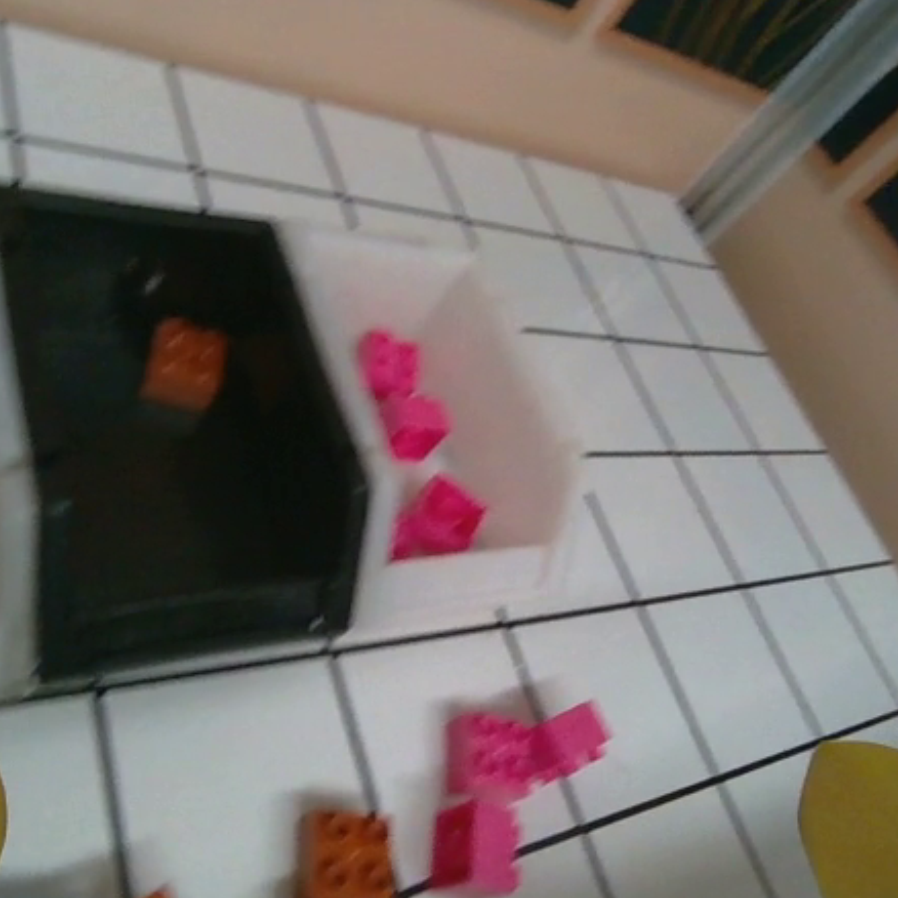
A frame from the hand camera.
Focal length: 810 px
Input: The distance from the gripper fingertips to the white tray @ <523, 431> is what (cm)? Digits only.
Output: 31.8
